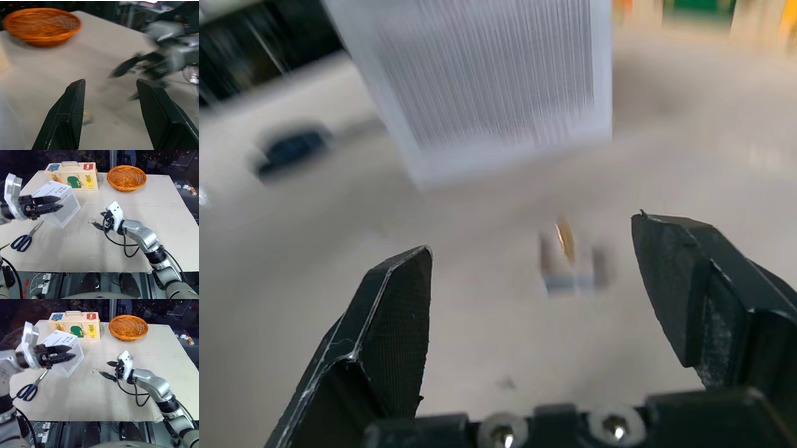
<question>For this image, determine the depth of the gold coin at (565,245). In millimetres, please. No need to be exact.</question>
<answer>227</answer>
<question>What's the camera's distance to pixel (358,318) in millimetres? No need to be exact.</question>
<answer>67</answer>
<question>Pixel (268,184) — depth in millimetres? No need to be exact.</question>
<answer>330</answer>
